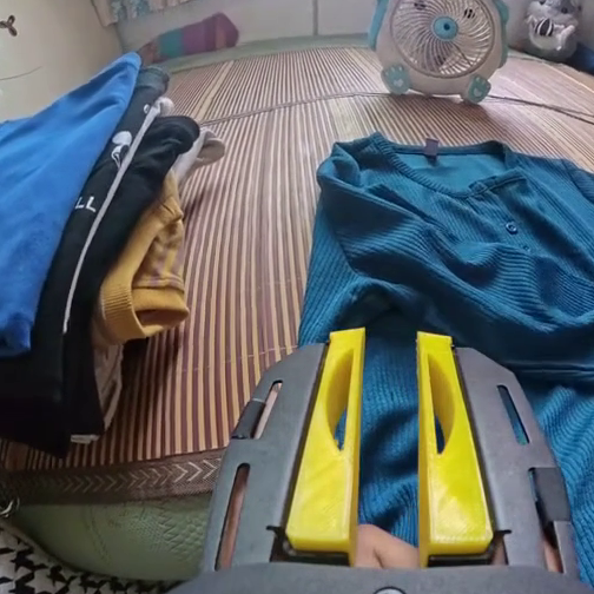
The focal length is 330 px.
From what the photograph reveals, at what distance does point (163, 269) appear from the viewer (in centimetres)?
32.5

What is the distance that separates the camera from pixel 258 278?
358 mm

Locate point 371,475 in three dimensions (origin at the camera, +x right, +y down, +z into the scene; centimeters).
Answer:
(5.0, 13.0, 21.5)

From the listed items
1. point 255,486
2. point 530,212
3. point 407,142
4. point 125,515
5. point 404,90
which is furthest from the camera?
point 404,90

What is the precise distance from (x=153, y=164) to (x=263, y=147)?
29.6cm

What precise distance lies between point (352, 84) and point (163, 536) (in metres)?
0.919

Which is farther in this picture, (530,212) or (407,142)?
(407,142)

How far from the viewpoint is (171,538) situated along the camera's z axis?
0.235 meters

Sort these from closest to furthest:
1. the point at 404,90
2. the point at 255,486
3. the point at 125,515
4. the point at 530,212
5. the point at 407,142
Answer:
the point at 255,486 < the point at 125,515 < the point at 530,212 < the point at 407,142 < the point at 404,90

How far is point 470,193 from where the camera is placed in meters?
0.395

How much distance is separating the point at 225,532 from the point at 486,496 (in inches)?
2.34

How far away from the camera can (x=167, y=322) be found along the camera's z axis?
0.313 m

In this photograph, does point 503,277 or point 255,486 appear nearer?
point 255,486

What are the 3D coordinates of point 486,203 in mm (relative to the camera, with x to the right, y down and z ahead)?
(239, -133, 383)

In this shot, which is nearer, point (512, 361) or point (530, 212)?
point (512, 361)

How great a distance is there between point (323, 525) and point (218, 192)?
485mm

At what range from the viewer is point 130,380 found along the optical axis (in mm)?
321

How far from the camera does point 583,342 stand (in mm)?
225

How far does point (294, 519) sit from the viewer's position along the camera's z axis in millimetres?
62

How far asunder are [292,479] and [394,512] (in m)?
0.162

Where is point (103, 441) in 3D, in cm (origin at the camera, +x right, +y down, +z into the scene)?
(-19.7, 12.6, 28.4)

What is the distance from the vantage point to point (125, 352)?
13.50 inches

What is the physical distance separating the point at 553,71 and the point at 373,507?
1643 millimetres
